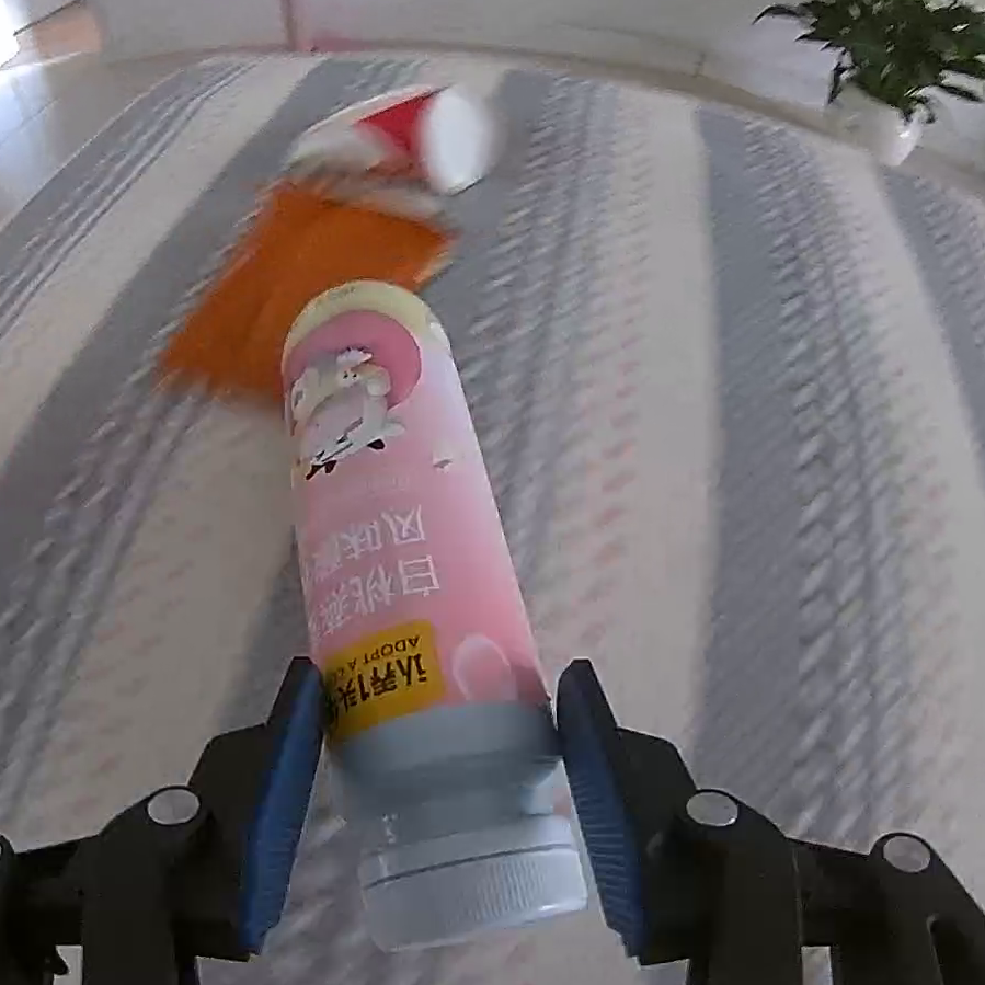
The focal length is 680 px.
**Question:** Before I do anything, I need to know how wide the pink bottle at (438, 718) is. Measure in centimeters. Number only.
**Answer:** 3.9

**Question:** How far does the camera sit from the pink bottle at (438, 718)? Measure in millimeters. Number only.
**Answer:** 107

